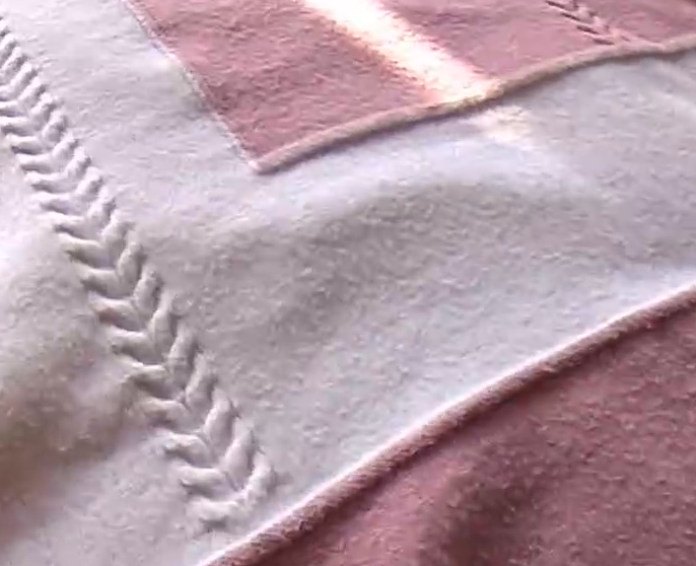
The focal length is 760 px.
I need to know if the knit sweater at (404, 255) is closer than 0.4 metres to the camera.
Options: Yes | No
-> Yes
What is the distance between the camera and the surface at (141, 41)?
Options: 0.122 metres | 0.259 metres
-> 0.259 metres
What depth does the camera see the surface at (653, 144) at?
Options: 0.129 metres | 0.061 metres | 0.271 metres | 0.029 metres
-> 0.271 metres
Compute the depth of the surface at (576, 464) in camera coordinates.
Options: 0.190 metres | 0.087 metres | 0.417 metres
-> 0.190 metres
Range to the surface at (644, 350)?
Options: 0.407 metres | 0.214 metres
-> 0.214 metres
